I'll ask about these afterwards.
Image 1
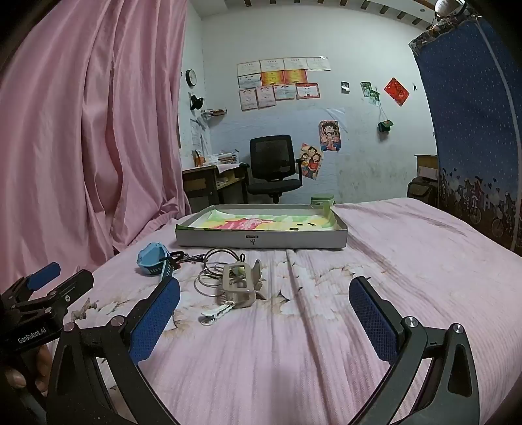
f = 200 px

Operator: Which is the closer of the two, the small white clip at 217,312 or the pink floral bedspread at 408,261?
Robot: the small white clip
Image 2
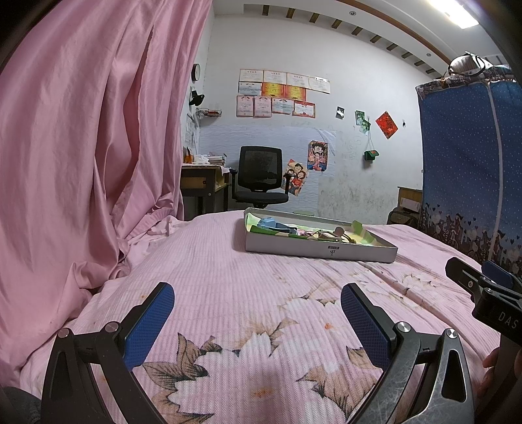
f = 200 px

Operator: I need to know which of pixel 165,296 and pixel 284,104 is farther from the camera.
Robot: pixel 284,104
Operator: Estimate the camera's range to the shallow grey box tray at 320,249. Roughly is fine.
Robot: around 35 cm
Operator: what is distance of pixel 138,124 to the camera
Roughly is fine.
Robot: around 45 cm
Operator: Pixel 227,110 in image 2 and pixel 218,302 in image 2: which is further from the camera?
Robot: pixel 227,110 in image 2
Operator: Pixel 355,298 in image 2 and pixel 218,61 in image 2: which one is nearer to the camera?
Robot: pixel 355,298 in image 2
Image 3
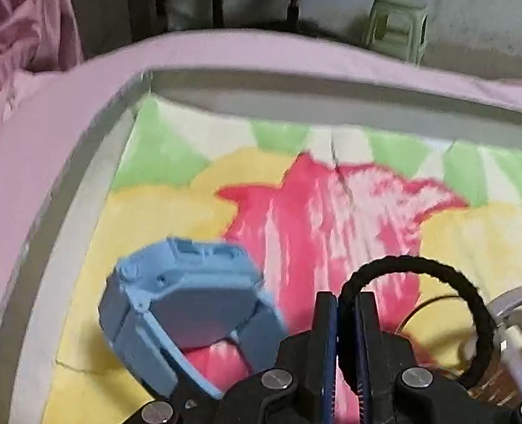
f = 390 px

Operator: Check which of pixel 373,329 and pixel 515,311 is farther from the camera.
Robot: pixel 515,311
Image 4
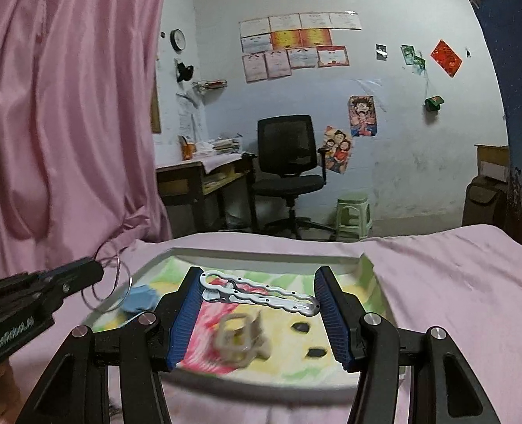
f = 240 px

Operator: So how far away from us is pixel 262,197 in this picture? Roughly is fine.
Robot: around 215 cm
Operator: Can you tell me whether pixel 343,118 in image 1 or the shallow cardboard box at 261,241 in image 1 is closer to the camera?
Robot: the shallow cardboard box at 261,241 in image 1
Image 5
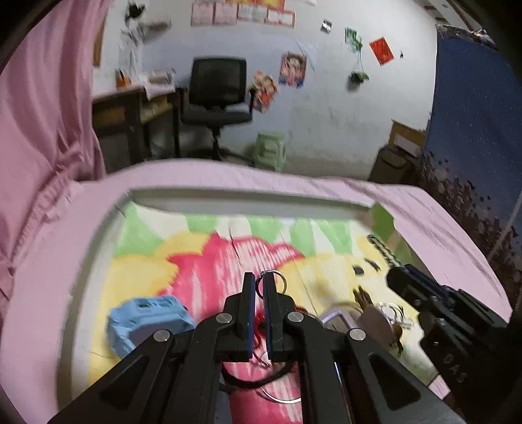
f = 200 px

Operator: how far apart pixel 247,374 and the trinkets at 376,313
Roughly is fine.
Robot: around 10 cm
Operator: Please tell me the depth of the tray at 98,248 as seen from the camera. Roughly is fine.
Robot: around 13 cm
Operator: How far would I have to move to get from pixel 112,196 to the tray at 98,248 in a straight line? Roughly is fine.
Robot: around 15 cm
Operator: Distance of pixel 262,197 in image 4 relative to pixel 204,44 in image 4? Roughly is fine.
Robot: around 162 cm
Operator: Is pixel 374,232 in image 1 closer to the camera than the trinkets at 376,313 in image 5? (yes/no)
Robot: no
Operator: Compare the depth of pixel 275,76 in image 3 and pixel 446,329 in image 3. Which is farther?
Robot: pixel 275,76 in image 3
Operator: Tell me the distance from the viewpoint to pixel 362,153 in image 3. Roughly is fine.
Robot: around 22 cm
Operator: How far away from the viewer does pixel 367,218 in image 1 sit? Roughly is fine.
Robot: around 50 cm
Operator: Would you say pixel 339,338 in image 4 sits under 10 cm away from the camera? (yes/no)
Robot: yes
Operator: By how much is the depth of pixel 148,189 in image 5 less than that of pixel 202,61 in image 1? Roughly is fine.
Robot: 169 cm
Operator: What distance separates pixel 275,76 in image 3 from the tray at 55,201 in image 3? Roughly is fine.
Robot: around 15 cm
